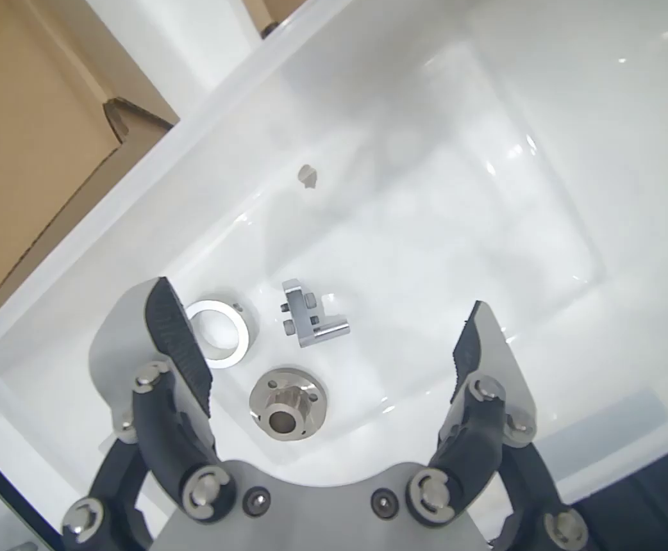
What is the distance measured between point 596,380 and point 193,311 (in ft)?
0.877

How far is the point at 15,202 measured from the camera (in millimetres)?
191

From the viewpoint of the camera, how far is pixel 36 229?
194 mm

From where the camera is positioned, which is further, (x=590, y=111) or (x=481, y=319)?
(x=590, y=111)

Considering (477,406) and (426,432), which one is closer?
(477,406)

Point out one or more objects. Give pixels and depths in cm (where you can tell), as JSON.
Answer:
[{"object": "metal ring", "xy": [217, 333]}, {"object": "flanged hub", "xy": [288, 404], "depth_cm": 19.8}, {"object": "angled bracket", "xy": [312, 320], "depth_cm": 18.8}]

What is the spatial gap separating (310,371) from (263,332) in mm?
43

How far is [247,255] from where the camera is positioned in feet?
0.633

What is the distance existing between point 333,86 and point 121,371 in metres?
0.163

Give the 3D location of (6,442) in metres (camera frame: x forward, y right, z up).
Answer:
(0.243, -0.314, -0.160)

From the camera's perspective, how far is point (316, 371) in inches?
8.31

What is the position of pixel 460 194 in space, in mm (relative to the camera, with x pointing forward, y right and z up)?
(181, 72, 46)

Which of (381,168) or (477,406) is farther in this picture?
(381,168)

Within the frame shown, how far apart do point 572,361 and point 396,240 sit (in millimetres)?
139

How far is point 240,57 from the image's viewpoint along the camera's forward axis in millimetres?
167

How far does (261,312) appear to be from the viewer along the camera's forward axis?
201 millimetres

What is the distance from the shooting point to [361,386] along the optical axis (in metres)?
0.213

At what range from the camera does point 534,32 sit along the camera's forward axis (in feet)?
0.536
